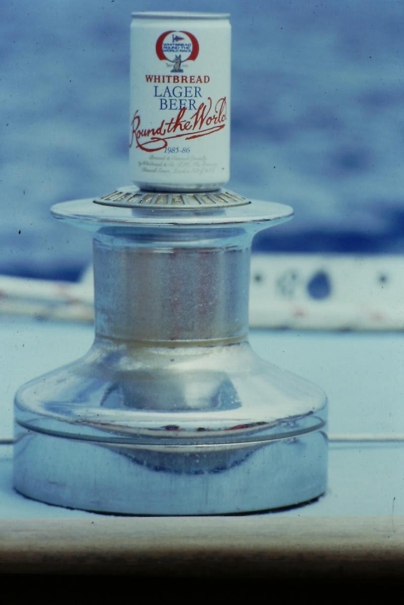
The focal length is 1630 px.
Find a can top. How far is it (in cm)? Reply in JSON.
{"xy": [178, 15], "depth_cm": 106.7}
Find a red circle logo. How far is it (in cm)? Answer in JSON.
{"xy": [177, 48], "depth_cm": 106.8}
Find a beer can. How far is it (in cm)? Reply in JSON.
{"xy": [180, 100], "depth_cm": 107.7}
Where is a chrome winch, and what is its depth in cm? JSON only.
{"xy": [172, 373], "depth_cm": 109.3}
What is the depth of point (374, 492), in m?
1.130
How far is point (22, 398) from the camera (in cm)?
113.0
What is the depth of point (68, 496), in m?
1.101
